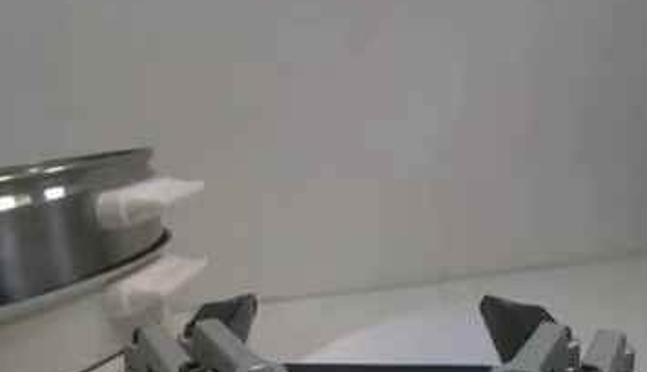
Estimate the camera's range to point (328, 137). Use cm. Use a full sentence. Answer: Relative to the camera, point (328, 137) sits at a depth of 75.6 cm.
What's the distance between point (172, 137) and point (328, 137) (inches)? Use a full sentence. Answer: In the real scene, point (172, 137) and point (328, 137) are separated by 7.9 in, point to point.
